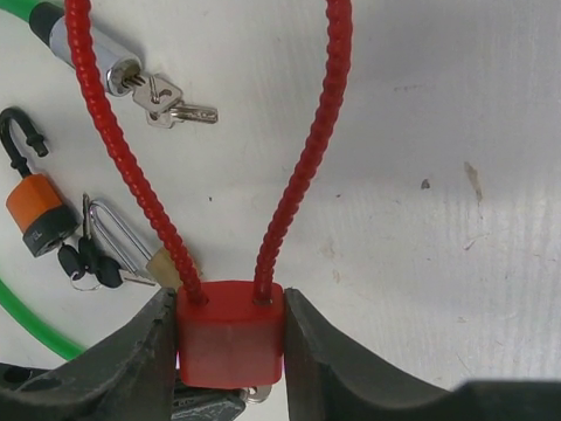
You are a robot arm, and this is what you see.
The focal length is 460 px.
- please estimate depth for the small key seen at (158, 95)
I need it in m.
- 0.207m from the camera.
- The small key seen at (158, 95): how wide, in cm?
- Something like 1.8cm.
